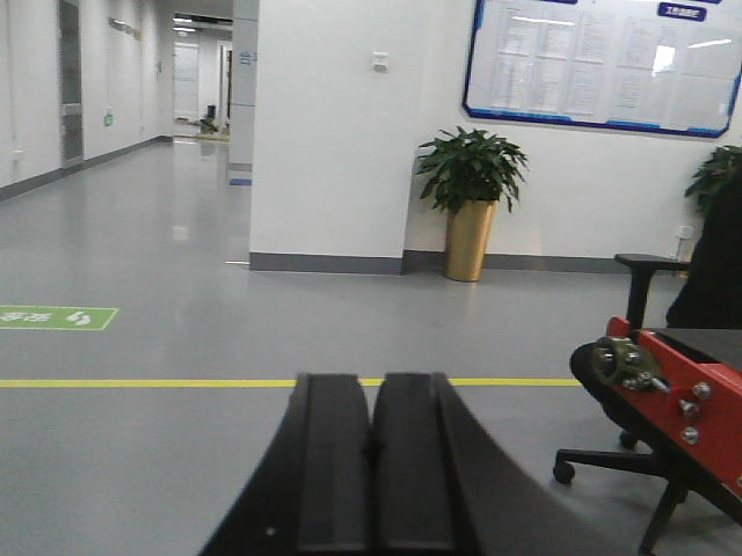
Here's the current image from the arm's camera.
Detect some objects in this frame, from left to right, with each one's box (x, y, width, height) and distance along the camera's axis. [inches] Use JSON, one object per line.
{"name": "green potted plant", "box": [416, 126, 112, 155], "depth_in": 126.7}
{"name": "blue framed notice board", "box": [463, 0, 279, 138], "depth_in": 142.8}
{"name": "black office chair", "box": [553, 173, 189, 382], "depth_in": 59.8}

